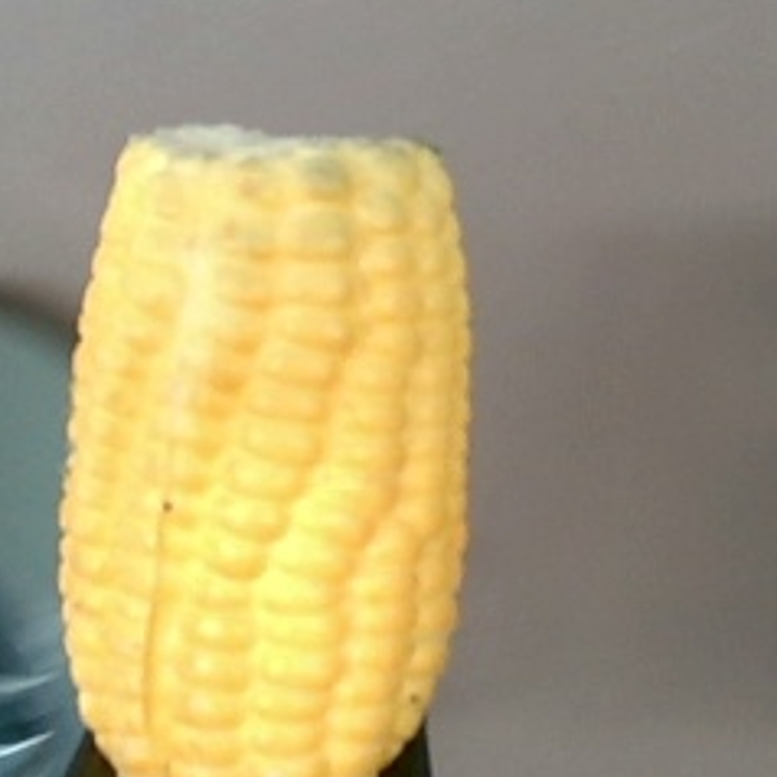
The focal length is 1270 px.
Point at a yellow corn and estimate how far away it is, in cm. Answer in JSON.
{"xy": [272, 481], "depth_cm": 12.5}
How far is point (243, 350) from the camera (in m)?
0.124
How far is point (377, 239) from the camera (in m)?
0.125
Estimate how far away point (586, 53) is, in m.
0.399
